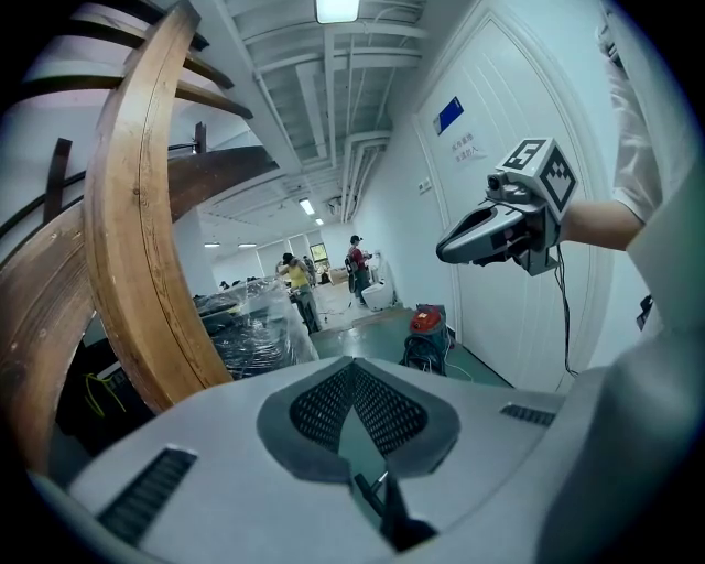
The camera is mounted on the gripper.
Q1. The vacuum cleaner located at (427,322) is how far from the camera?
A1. Close to 1.27 metres.

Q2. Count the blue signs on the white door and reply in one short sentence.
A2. There is one blue sign on the door.

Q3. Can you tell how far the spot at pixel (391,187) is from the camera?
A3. I'd say 2.04 metres.

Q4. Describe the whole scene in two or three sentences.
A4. A fisheye view shows a long indoor space with white walls, a green floor in the foreground and exposed pipes and beams on the ceiling. A curved wooden structure fills the left side, while on the right an arm holds out a gripper with black-and-white markers in front of a white door. Further back, people stand near items covered in clear plastic, and a red and dark machine sits on the floor.

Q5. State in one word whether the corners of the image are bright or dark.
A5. Dark

